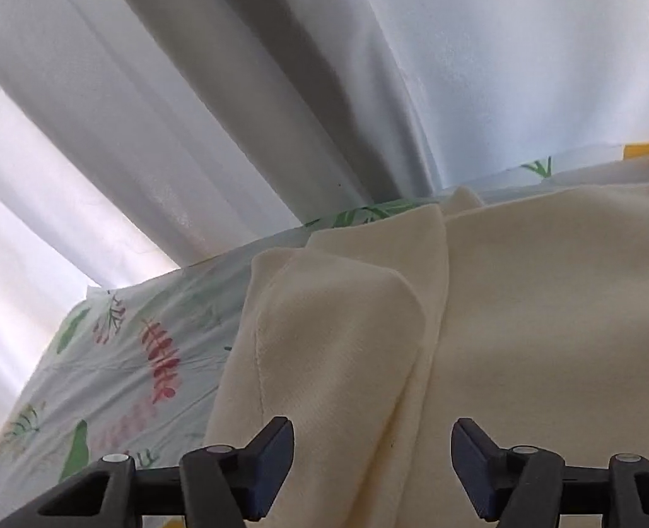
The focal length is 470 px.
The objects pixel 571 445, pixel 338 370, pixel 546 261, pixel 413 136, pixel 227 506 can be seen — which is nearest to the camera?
pixel 227 506

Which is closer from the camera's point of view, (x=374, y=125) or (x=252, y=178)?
(x=374, y=125)

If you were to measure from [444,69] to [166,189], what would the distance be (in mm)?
296

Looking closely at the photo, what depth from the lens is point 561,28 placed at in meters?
0.26

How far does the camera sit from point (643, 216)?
20.8cm

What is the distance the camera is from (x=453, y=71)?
31.1cm

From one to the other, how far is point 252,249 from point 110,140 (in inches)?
7.28

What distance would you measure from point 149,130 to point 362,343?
1.066ft

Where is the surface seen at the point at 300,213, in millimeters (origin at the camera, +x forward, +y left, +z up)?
(437, 23, 47)

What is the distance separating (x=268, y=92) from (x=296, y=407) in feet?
0.84

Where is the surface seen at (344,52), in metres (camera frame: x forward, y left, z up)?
(0.327, -0.011, 0.158)

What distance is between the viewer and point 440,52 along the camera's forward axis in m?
0.30

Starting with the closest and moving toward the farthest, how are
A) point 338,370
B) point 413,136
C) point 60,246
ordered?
point 338,370 → point 413,136 → point 60,246

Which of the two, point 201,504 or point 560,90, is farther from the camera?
point 560,90

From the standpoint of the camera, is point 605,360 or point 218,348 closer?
point 605,360

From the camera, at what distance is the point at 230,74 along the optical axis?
344mm

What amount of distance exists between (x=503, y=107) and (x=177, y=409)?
340mm

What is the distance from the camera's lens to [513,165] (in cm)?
35.9

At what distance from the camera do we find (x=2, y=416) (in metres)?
0.64

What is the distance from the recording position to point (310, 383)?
203 mm

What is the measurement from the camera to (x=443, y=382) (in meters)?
0.20

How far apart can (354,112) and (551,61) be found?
0.16 m

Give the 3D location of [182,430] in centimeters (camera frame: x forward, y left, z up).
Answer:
(32.3, 10.8, -12.0)
